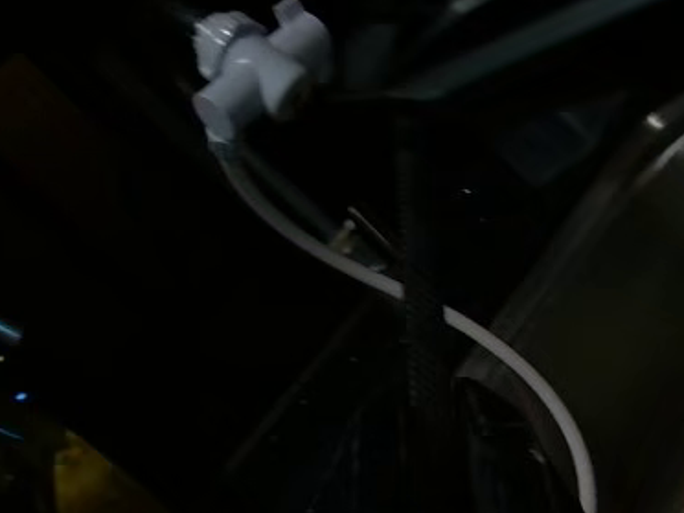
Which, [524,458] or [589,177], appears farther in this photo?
[589,177]

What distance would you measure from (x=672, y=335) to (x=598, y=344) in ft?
0.22

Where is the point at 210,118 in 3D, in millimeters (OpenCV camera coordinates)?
(-64, -68, 378)

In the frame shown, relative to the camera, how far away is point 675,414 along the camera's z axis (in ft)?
1.72

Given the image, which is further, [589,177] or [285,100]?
[589,177]

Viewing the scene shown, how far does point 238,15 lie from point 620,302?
0.34 metres

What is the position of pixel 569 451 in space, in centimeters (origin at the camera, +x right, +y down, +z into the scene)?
(15.6, 13.2, 48.4)

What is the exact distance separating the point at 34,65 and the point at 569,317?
1.373 feet

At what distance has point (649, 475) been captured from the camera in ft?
1.65

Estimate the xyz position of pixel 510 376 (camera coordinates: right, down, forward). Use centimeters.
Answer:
(11.7, 8.2, 49.7)

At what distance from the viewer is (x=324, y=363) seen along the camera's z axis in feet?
1.86

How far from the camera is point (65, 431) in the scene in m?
0.46

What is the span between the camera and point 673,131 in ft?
1.90

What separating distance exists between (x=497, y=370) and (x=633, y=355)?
112mm

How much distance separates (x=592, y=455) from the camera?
496 millimetres

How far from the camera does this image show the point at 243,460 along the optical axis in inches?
20.93

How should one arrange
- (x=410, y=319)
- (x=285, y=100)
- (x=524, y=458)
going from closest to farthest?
(x=524, y=458), (x=410, y=319), (x=285, y=100)

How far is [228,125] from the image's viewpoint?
0.37 metres

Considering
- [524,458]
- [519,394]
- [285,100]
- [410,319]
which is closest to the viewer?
[524,458]

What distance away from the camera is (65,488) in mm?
453

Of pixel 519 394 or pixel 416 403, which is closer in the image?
pixel 416 403

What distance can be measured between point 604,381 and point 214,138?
320 mm

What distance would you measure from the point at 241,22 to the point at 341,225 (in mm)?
207
